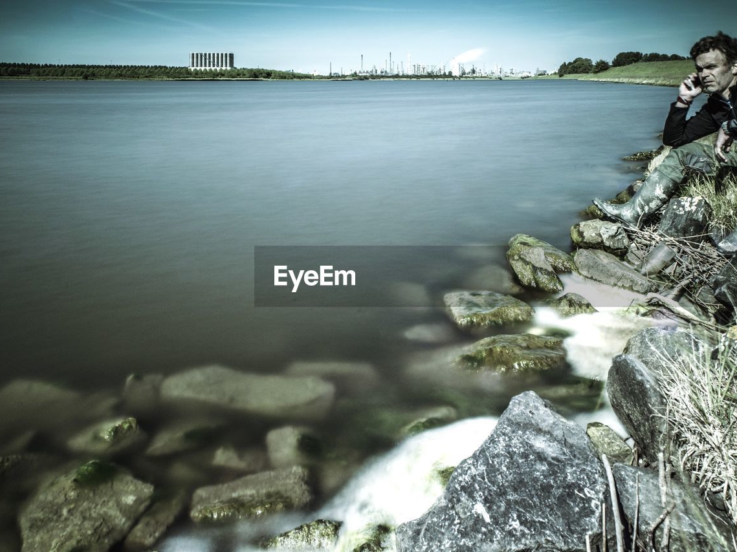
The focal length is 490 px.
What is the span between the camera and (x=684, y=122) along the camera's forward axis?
6325mm

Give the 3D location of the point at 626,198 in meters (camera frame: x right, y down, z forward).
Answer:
(5.68, -1.70, 10.60)

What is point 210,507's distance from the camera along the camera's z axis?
11.9 feet

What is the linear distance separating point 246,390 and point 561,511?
11.0ft

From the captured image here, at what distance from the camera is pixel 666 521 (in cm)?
231

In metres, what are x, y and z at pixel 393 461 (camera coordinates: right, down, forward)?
(0.21, 1.57, 4.11)

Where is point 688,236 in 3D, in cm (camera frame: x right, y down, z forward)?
(403, -49, 605)

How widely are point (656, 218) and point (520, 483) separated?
6.16 m

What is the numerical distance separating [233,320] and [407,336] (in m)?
2.34

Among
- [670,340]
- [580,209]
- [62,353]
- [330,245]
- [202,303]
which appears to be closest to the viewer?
[670,340]

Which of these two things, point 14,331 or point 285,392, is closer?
point 285,392

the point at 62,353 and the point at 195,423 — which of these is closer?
the point at 195,423

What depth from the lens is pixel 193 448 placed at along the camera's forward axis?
169 inches

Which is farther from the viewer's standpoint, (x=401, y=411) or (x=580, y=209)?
(x=580, y=209)

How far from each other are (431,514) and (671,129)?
6051 mm

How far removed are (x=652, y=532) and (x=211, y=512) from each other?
2.89 m

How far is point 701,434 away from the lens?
2.76 metres

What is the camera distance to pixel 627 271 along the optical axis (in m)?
6.62

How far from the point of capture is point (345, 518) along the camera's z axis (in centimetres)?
359

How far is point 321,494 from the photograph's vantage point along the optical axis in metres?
3.80

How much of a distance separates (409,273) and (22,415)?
5.19 meters

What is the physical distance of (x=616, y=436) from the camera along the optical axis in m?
3.61

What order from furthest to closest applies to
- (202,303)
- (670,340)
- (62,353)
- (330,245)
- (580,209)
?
(580,209) → (330,245) → (202,303) → (62,353) → (670,340)
